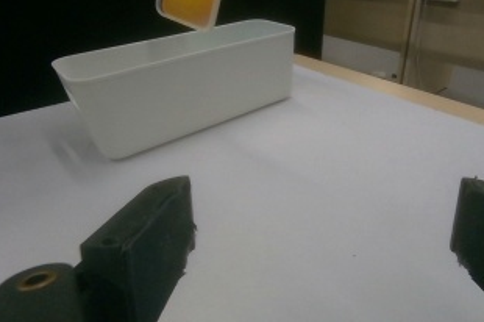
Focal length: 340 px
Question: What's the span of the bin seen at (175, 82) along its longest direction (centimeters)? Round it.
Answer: 26 cm

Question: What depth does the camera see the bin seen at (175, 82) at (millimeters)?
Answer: 366 mm

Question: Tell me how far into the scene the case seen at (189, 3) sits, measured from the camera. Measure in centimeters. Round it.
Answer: 37 cm

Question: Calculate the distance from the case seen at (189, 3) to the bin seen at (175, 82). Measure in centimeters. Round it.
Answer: 9 cm

